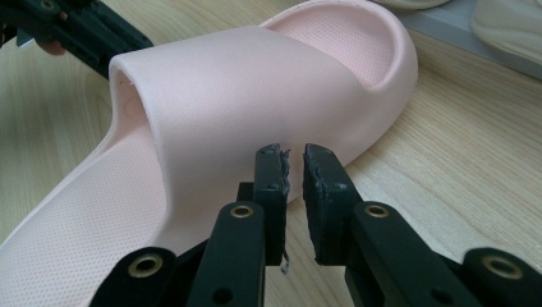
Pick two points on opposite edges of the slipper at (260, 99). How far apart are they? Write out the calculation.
Physical span ≈ 20.7 cm
Opposite edges: (24, 218), (403, 27)
Span in the image = √((403 - 24)² + (218 - 27)²) = 424 px
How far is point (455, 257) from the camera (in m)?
0.12
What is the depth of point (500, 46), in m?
0.13
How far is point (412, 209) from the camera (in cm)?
12.9
